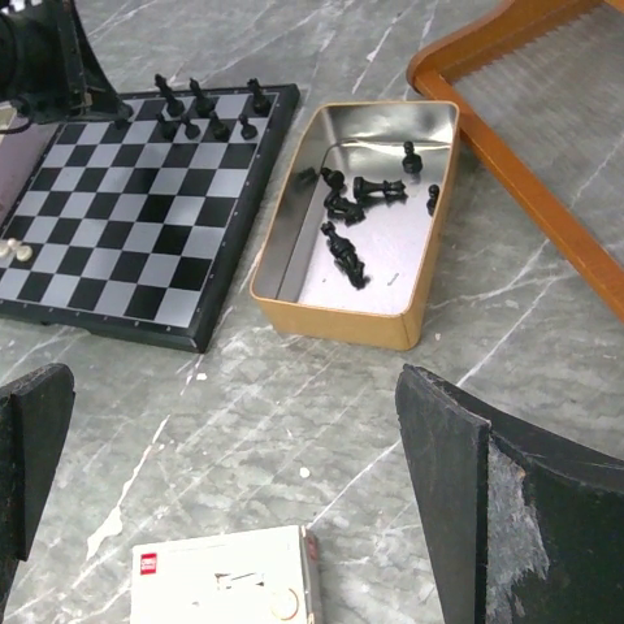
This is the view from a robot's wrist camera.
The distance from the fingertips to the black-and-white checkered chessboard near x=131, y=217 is forty-one centimetres.
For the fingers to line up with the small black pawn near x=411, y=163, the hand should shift thirteen centimetres to the right.
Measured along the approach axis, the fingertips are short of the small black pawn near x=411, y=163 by thirty-one centimetres.
